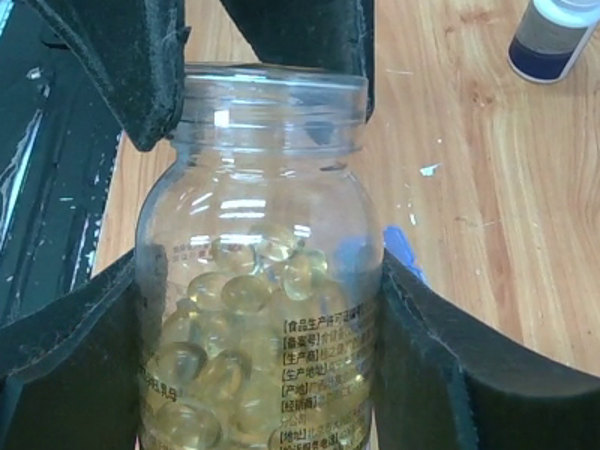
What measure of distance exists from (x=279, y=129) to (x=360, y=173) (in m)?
0.322

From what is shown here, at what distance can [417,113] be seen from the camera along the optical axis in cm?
44.1

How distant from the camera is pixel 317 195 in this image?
10.1cm

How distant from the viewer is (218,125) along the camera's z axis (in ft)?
0.322

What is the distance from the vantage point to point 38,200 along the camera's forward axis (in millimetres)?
398

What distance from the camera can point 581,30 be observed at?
405 millimetres

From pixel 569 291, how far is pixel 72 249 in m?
0.322

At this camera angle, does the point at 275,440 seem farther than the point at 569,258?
No

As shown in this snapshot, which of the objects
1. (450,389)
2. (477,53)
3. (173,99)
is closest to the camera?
(450,389)

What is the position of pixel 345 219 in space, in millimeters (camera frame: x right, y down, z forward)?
(8, -1, 104)

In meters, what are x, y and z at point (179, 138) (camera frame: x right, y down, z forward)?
(-0.022, -0.015, 0.103)

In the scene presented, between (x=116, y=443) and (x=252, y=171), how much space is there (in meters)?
0.057

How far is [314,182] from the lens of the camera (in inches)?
4.00

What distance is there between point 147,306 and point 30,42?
435 millimetres

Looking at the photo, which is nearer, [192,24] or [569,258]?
[569,258]

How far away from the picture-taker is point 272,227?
0.099 m

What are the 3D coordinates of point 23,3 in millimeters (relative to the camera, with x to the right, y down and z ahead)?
(-238, -190, 482)

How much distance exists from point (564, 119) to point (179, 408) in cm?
42.0

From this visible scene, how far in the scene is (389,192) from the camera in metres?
0.408

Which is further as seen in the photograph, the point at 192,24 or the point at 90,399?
the point at 192,24

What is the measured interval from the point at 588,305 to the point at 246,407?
333mm

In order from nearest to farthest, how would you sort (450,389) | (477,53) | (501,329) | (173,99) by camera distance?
(450,389), (173,99), (501,329), (477,53)

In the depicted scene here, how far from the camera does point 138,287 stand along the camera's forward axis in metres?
0.112
